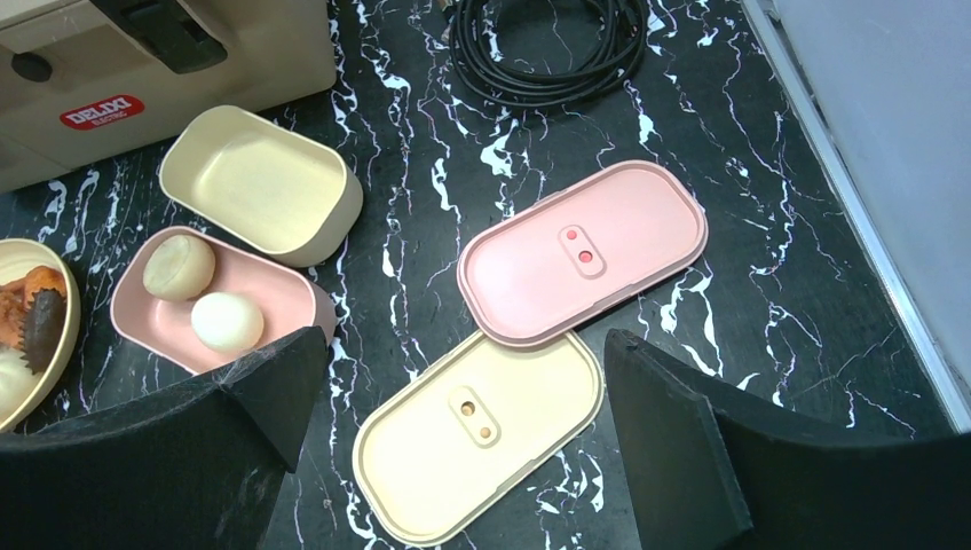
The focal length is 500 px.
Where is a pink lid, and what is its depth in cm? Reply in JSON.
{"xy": [612, 234], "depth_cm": 37.9}
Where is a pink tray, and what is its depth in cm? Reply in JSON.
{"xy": [150, 320], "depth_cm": 43.2}
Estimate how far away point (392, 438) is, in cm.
36.3
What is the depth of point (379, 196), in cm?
44.0
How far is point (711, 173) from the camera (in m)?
0.39
